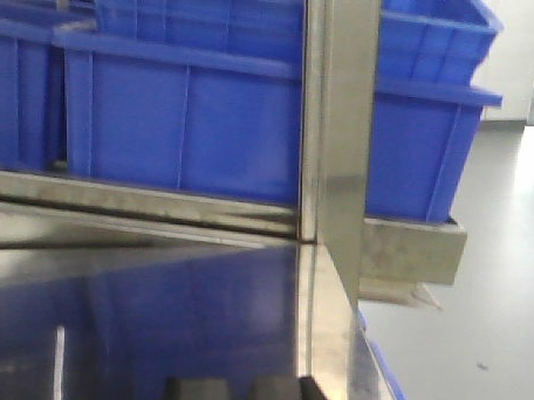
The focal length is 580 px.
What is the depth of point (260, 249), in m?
0.579
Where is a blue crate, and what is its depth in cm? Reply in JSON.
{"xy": [424, 125], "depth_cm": 59.4}
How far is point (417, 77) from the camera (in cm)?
59.2
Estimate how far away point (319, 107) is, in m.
0.524
